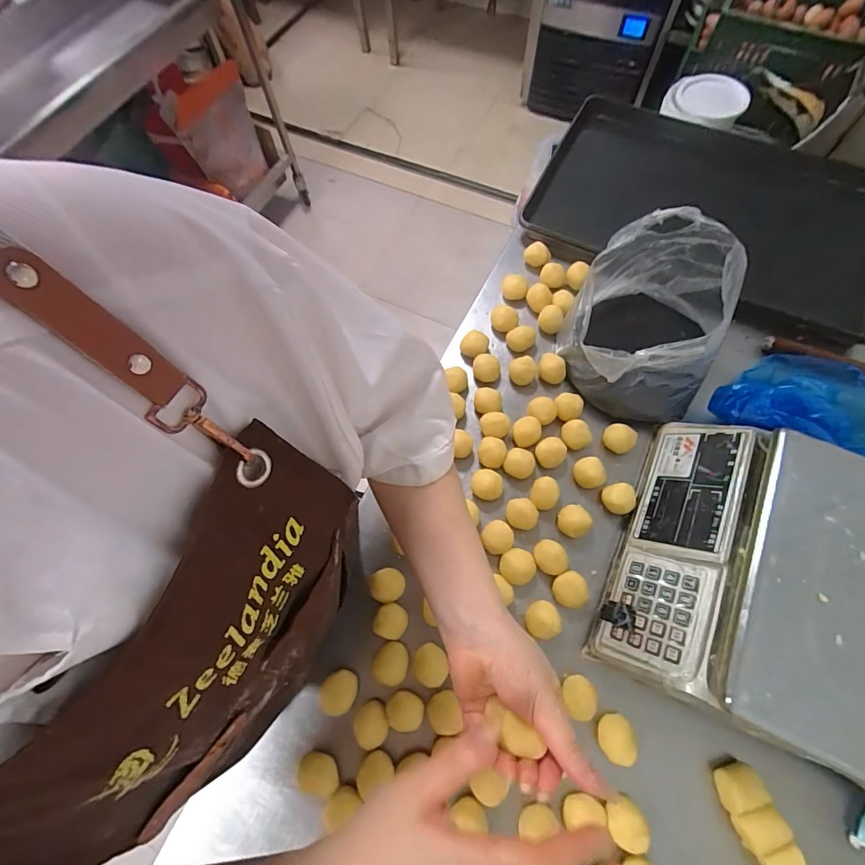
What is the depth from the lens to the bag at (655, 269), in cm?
58.6
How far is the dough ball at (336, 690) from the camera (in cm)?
50.8
